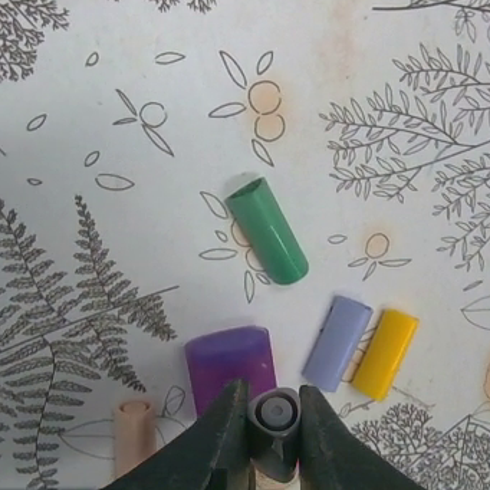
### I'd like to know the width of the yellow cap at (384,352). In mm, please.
12 millimeters

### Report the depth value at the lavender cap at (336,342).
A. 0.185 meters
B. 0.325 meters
A

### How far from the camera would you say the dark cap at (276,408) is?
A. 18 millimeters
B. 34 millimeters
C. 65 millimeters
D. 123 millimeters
D

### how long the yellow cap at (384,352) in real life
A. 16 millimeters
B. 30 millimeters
B

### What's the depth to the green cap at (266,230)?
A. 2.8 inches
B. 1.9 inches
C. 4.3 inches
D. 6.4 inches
D

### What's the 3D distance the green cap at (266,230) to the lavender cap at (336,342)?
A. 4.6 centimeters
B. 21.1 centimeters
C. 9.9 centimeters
A

